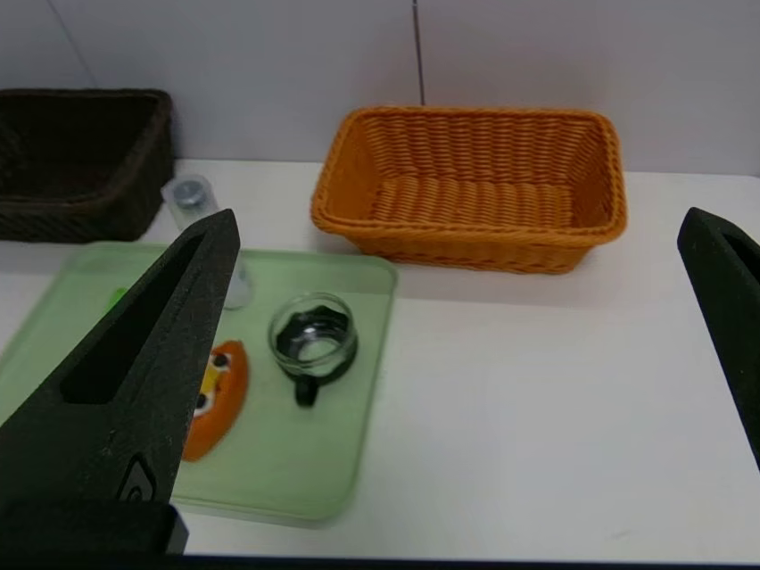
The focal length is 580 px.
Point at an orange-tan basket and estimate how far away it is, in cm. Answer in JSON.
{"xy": [474, 185], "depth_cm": 67.3}
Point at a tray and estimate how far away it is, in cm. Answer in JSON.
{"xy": [332, 462], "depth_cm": 47.1}
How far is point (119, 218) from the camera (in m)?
0.626
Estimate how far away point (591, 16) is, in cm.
54.4
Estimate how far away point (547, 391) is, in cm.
49.8
